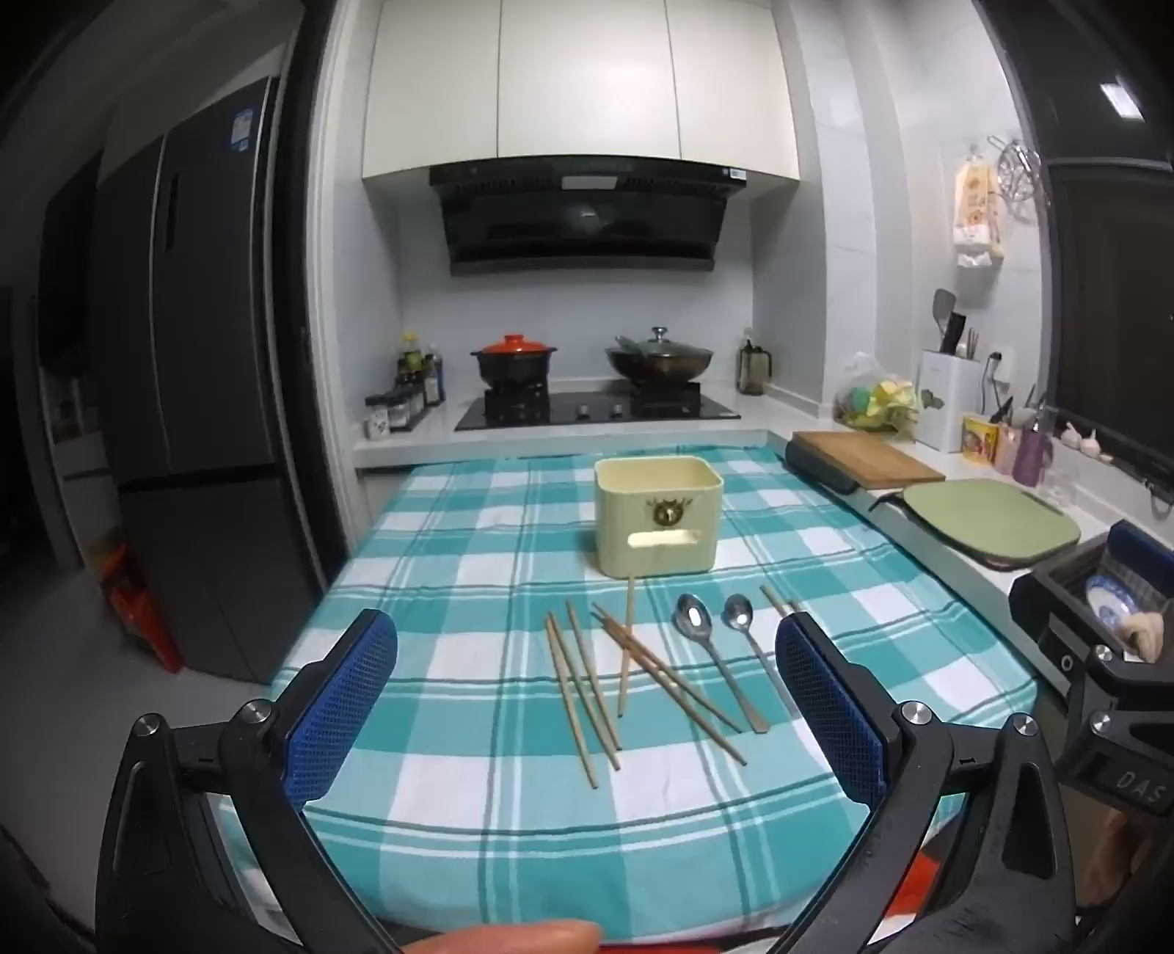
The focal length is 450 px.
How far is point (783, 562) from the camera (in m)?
0.603
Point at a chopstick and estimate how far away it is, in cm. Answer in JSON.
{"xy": [560, 667], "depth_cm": 43.5}
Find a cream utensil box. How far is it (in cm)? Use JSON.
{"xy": [947, 382], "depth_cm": 83.3}
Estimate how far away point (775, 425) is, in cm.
109.2
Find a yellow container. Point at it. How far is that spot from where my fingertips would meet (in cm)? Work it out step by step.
Where the fingertips would meet: pixel (582, 604), depth ≈ 13.1 cm
Yellow container: pixel (658, 508), depth ≈ 55.3 cm
Ahead = object depth - fingertip depth = 55.3 - 13.1 = 42.2 cm
Right of the fingertips ≈ 9.3 cm
Down from the fingertips ≈ -0.7 cm
Total distance = √(ahead² + right² + down²) = √(42.2² + 9.3² + (-0.7)²) = 43.2 cm
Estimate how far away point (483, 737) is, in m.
0.349
